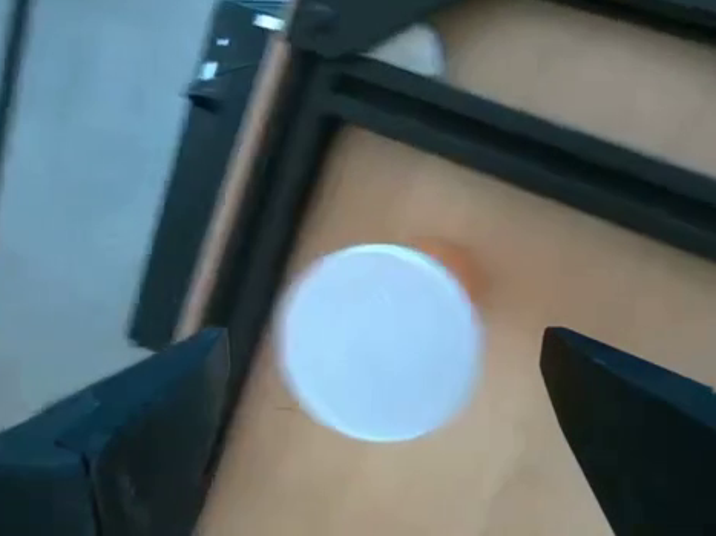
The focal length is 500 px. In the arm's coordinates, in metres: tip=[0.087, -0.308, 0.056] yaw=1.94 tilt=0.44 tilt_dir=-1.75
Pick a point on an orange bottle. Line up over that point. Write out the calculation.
Orange bottle: pixel (382, 362)
Spot straight below the gripper: (391, 341)
Offset right in the picture ~ -0.002 m
Offset up in the picture ~ -0.006 m
Picture right, in the arm's axes = (cos(yaw), sin(yaw)) = (cos(1.94), sin(1.94)) = (-0.361, 0.933)
Picture up, in the arm's axes = (-sin(yaw), cos(yaw)) = (-0.933, -0.361)
Move = offset right * picture right + offset up * picture up = -0.002 * (-0.361, 0.933) + (-0.006) * (-0.933, -0.361) = (0.006, 0.000) m
Target = tip + move = (0.087, -0.308) + (0.006, 0.000) = (0.093, -0.308) m
Distance to move = sqrt(0.006**2 + 0.000**2) = 0.006 m
Already lined up (within 0.02 m)? 0.006 < 0.02, so yes
